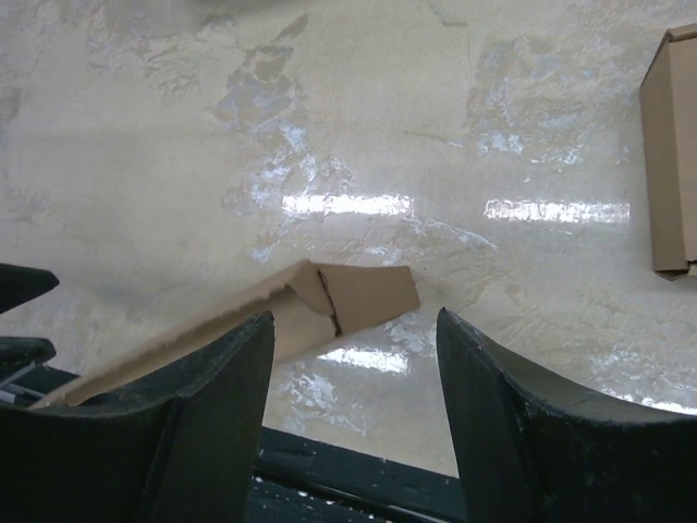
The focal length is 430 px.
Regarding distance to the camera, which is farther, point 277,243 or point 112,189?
point 112,189

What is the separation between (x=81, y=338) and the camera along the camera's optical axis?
44.6cm

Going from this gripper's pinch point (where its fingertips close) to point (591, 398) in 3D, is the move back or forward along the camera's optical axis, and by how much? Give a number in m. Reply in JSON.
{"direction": "back", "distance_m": 0.075}

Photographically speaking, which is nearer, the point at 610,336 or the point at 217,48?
the point at 610,336

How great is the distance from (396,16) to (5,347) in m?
0.328

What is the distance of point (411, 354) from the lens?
302 millimetres

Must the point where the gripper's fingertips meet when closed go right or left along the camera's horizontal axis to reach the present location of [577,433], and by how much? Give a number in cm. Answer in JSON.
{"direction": "right", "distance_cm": 2.9}

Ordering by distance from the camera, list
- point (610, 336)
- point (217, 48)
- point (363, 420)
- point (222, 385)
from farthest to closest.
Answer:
point (217, 48)
point (363, 420)
point (610, 336)
point (222, 385)

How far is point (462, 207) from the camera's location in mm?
290

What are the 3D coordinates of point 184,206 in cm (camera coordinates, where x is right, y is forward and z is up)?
(-15.8, 39.2, 5.7)

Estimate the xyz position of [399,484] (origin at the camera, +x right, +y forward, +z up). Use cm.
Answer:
(3.0, 30.4, -15.4)

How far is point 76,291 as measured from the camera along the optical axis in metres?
0.450

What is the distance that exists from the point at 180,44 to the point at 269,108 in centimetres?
12.9

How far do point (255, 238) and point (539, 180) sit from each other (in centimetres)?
22.1

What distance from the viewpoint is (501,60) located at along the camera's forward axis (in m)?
0.282

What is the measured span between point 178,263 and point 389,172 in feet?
0.705

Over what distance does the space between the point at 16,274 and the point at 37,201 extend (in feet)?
0.800

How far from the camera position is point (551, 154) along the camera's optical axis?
269mm

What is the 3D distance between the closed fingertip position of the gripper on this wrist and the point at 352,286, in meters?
0.064

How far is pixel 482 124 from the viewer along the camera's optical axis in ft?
0.939

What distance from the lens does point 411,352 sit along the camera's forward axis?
30.2 cm

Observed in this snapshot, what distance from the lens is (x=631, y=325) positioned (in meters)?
0.249

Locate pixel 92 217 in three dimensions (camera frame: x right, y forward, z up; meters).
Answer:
(-0.277, 0.443, 0.053)

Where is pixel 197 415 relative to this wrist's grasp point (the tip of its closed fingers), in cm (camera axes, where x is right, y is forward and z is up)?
(-2.8, -7.1, -0.9)

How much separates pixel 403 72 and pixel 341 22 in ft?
0.233

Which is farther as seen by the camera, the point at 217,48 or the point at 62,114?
the point at 62,114

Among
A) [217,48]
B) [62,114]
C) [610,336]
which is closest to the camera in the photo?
[610,336]
